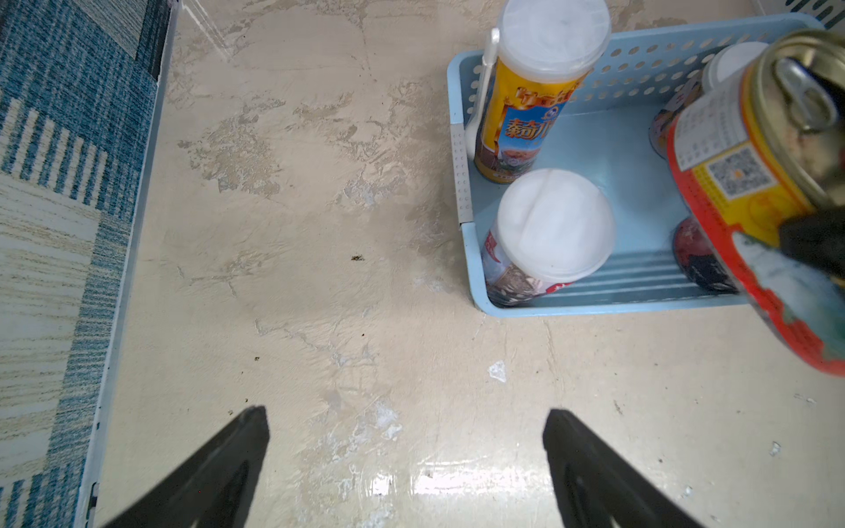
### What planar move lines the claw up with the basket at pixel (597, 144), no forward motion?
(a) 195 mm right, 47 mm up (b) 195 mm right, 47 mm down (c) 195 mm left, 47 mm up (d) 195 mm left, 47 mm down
a

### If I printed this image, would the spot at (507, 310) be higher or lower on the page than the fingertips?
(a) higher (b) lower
a

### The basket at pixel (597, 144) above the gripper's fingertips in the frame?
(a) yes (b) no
a

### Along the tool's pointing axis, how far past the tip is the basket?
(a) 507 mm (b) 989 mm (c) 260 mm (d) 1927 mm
c

